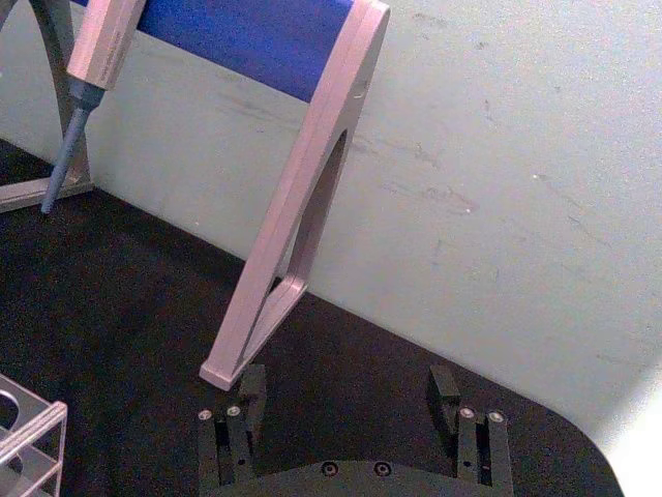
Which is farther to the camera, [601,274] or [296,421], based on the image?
[601,274]

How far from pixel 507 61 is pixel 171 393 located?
368mm

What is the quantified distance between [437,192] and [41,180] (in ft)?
1.357

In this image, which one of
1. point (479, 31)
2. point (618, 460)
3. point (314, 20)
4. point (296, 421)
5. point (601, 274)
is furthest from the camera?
point (618, 460)

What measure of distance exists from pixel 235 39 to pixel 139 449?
10.51 inches

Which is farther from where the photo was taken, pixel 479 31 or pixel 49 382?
pixel 479 31

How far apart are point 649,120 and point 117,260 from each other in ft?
1.563

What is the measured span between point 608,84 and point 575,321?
8.53 inches

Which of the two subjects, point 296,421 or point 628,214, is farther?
point 628,214

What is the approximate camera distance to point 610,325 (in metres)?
0.389

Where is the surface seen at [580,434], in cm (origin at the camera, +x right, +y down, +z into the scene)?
(25.6, 18.8, 40.9)

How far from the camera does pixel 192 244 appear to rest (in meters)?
0.453

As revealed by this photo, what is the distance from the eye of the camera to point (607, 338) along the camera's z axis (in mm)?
394

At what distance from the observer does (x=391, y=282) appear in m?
0.433

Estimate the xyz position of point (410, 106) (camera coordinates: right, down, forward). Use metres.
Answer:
(0.074, -0.129, 0.367)

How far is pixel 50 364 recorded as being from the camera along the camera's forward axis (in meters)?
0.272

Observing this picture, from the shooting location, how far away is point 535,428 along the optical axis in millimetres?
391

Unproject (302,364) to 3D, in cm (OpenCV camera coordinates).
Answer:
(-2.3, 10.1, 35.3)

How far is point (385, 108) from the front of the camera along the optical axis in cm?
37.3

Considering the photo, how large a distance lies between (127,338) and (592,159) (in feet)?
1.338

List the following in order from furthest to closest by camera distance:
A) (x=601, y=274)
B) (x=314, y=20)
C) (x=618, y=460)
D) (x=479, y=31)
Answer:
(x=618, y=460) → (x=601, y=274) → (x=479, y=31) → (x=314, y=20)

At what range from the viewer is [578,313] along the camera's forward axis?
1.288 ft

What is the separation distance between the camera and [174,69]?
41.7cm
